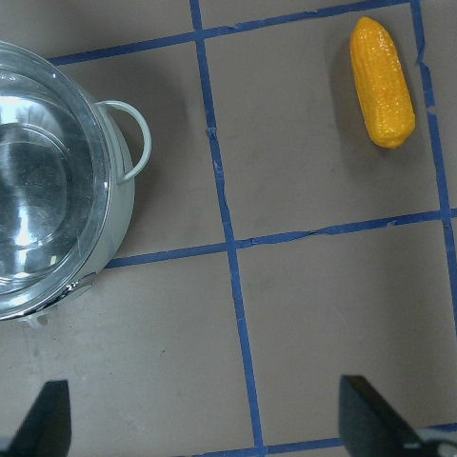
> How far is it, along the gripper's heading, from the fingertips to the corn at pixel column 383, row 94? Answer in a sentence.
The forward distance from the fingertips along the gripper's pointing direction to the corn at pixel column 383, row 94 is 29.9 cm.
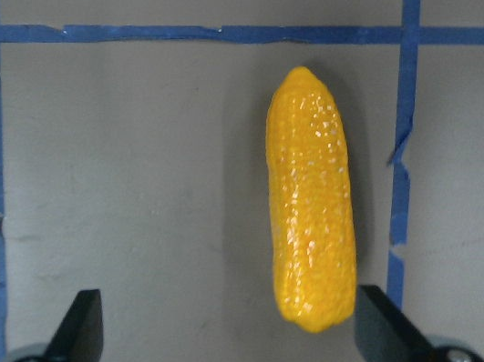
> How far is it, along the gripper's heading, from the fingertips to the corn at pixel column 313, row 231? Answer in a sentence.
The forward distance from the fingertips along the gripper's pointing direction to the corn at pixel column 313, row 231 is 4.7 cm.
